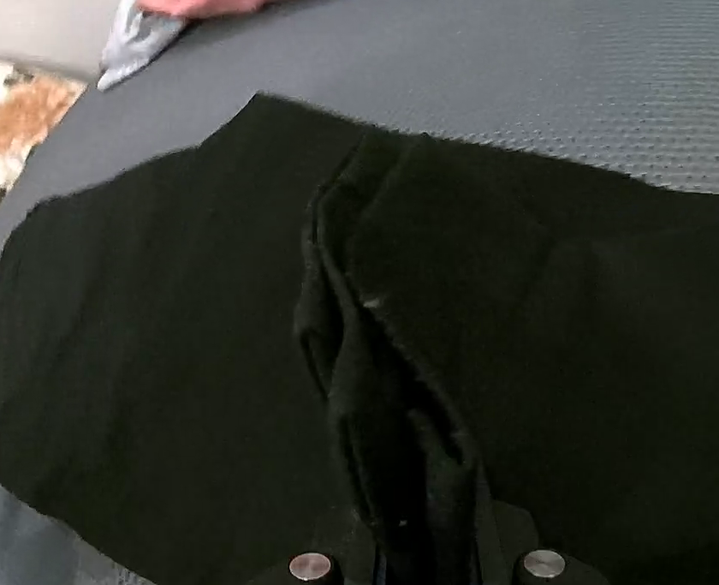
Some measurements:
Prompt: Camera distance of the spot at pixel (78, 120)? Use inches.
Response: ~23.0 in

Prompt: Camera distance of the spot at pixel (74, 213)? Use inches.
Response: ~14.1 in

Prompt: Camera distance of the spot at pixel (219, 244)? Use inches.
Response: ~9.6 in

